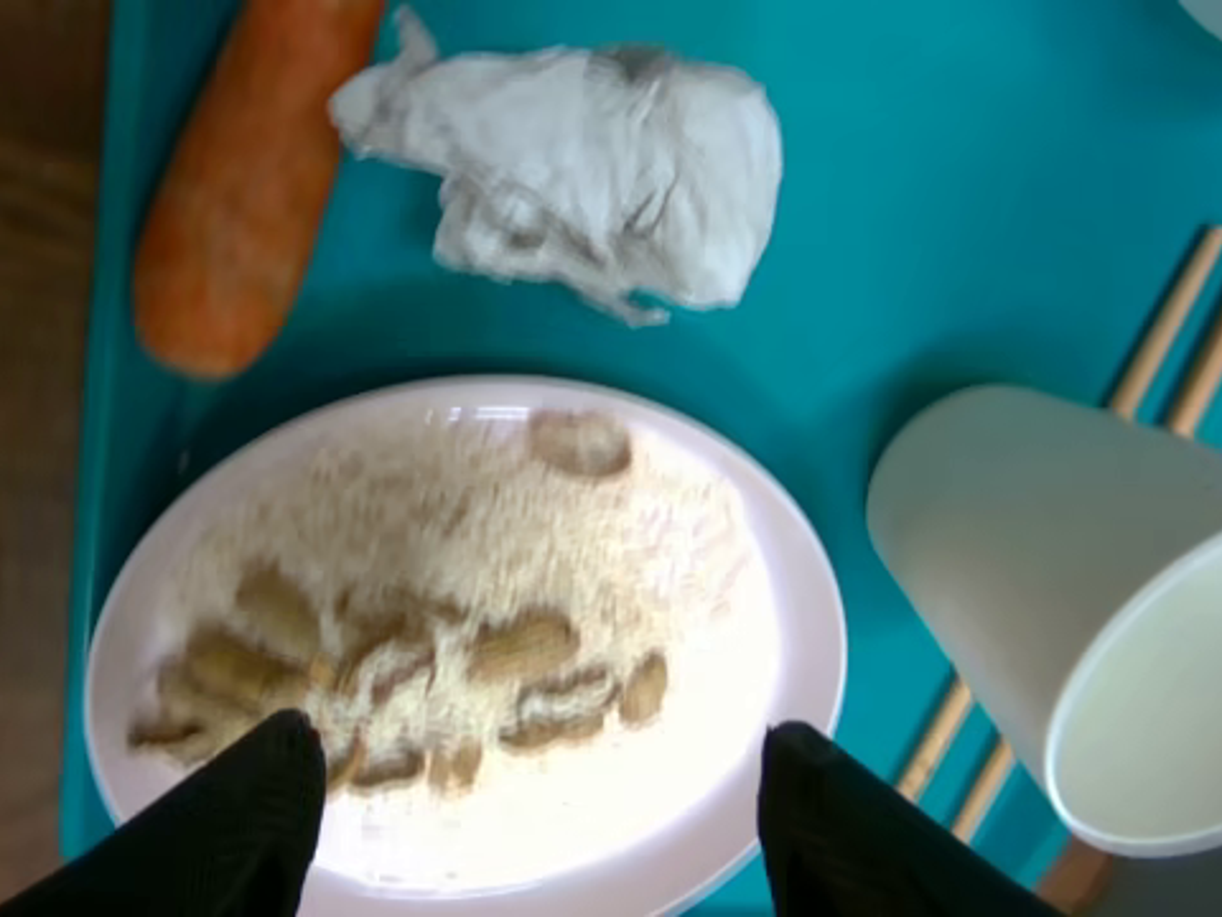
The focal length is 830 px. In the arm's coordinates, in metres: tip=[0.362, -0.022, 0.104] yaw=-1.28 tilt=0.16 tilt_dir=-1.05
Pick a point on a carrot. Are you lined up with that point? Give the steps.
Carrot: at (232, 217)
Where the gripper would land: (474, 435)
Error right in the image ≈ -0.042 m
Error up in the image ≈ 0.049 m
Image right, in the arm's axes = (cos(yaw), sin(yaw)) = (cos(-1.28), sin(-1.28)) = (0.287, -0.958)
Image up, in the arm's axes = (-sin(yaw), cos(yaw)) = (0.958, 0.287)
Move = error right · image right + error up · image up = -0.042 · (0.287, -0.958) + 0.049 · (0.958, 0.287) = (0.035, 0.054) m
New position = tip + move = (0.362, -0.022) + (0.035, 0.054) = (0.397, 0.032) m
Distance to move = √(0.035² + 0.054²) = 0.064 m
Lined up (within 0.02 m)? 0.064 ≥ 0.02, so no
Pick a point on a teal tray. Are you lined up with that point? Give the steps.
Teal tray: at (1027, 136)
Where the gripper would land: (474, 435)
Error right in the image ≈ 0.125 m
Error up in the image ≈ 0.062 m
Image right, in the arm's axes = (cos(yaw), sin(yaw)) = (cos(-1.28), sin(-1.28)) = (0.287, -0.958)
Image up, in the arm's axes = (-sin(yaw), cos(yaw)) = (0.958, 0.287)
Move = error right · image right + error up · image up = 0.125 · (0.287, -0.958) + 0.062 · (0.958, 0.287) = (0.095, -0.102) m
New position = tip + move = (0.362, -0.022) + (0.095, -0.102) = (0.457, -0.124) m
Distance to move = √(0.095² + (-0.102)²) = 0.139 m
Lined up (within 0.02 m)? 0.139 ≥ 0.02, so no
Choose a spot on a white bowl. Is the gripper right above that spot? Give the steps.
White bowl: at (640, 867)
Where the gripper would land: (474, 435)
Error right in the image ≈ 0.047 m
Error up in the image ≈ -0.144 m
Image right, in the arm's axes = (cos(yaw), sin(yaw)) = (cos(-1.28), sin(-1.28)) = (0.287, -0.958)
Image up, in the arm's axes = (-sin(yaw), cos(yaw)) = (0.958, 0.287)
Move = error right · image right + error up · image up = 0.047 · (0.287, -0.958) + (-0.144) · (0.958, 0.287) = (-0.124, -0.086) m
New position = tip + move = (0.362, -0.022) + (-0.124, -0.086) = (0.238, -0.108) m
Distance to move = √((-0.124)² + (-0.086)²) = 0.151 m
Lined up (within 0.02 m)? 0.151 ≥ 0.02, so no
